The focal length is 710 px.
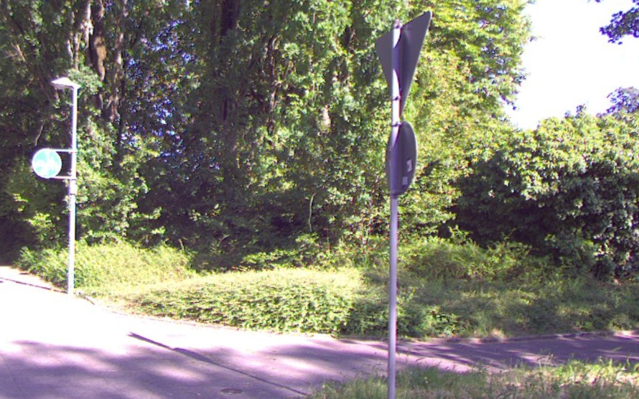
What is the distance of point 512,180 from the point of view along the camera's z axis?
14.6m

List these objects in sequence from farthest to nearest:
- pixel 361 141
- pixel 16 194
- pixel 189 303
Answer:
pixel 16 194 > pixel 361 141 > pixel 189 303

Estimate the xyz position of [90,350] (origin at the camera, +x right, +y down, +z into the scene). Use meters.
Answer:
(-2.74, 1.74, 8.08)

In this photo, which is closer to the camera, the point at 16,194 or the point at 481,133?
the point at 481,133

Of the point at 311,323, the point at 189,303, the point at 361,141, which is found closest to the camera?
the point at 311,323

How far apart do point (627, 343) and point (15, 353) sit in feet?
28.5

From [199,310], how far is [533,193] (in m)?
6.92

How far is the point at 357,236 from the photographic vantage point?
1604 cm

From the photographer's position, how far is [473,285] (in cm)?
1330

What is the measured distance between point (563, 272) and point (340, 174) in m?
4.53

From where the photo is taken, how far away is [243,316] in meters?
10.8

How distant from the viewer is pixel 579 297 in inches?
506

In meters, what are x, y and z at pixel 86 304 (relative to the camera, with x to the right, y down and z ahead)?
(-4.20, 1.82, 12.24)

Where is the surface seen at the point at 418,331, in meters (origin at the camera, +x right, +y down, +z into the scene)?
(1.41, 1.88, 10.71)

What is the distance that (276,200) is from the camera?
58.0ft

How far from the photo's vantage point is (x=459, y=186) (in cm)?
1583

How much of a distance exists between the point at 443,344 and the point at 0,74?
23026mm

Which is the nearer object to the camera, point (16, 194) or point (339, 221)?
point (339, 221)

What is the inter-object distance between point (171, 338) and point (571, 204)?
866 cm

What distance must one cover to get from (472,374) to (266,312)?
407 cm

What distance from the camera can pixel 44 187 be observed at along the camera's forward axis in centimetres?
2307

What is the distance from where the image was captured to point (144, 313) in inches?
450

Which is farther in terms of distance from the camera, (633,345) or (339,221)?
(339,221)
